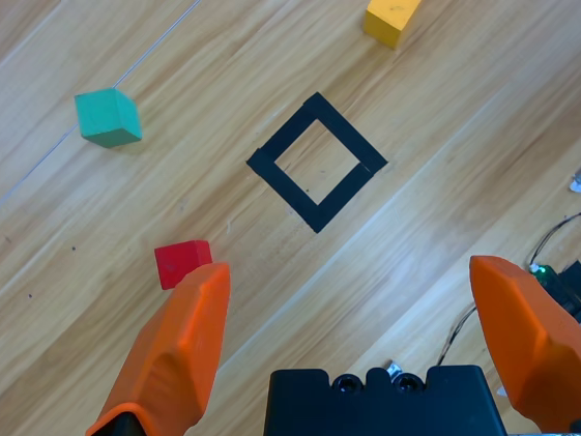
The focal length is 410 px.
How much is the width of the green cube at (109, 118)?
Something like 2.1 in.
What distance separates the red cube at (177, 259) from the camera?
It's roughly 14.7 in from the lens.
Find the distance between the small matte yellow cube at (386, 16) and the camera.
Estimated at 14.7 in.
